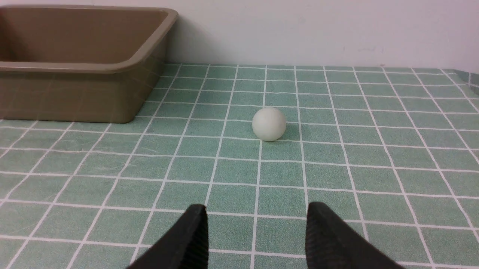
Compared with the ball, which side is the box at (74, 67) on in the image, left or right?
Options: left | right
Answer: left
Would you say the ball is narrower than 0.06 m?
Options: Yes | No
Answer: Yes
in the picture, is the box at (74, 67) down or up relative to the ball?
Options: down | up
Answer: up
